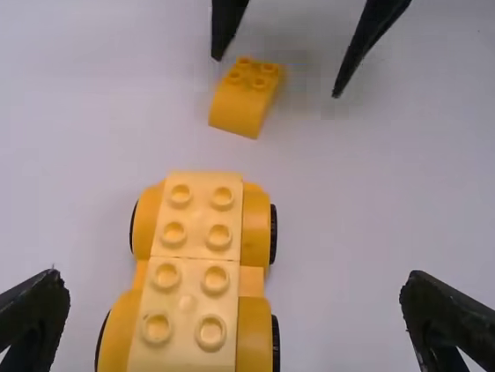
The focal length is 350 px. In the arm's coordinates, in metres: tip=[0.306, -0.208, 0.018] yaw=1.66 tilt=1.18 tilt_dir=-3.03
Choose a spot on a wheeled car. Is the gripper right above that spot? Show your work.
Wheeled car: at (195, 293)
Going straight down, the gripper lands at: (234, 312)
Gap right in the image ≈ -0.013 m
Gap up in the image ≈ 0.005 m
Image right, in the arm's axes = (cos(yaw), sin(yaw)) = (cos(1.66), sin(1.66)) = (-0.089, 0.996)
Image up, in the arm's axes = (-sin(yaw), cos(yaw)) = (-0.996, -0.089)
Move = gap right * image right + gap up * image up = -0.013 * (-0.089, 0.996) + 0.005 * (-0.996, -0.089) = (-0.004, -0.013) m
New position = tip + move = (0.306, -0.208) + (-0.004, -0.013) = (0.302, -0.221) m
Length of the move = sqrt((-0.004)^2 + (-0.013)^2) = 0.014 m
Lined up (within 0.02 m)? 0.014 < 0.02, so yes
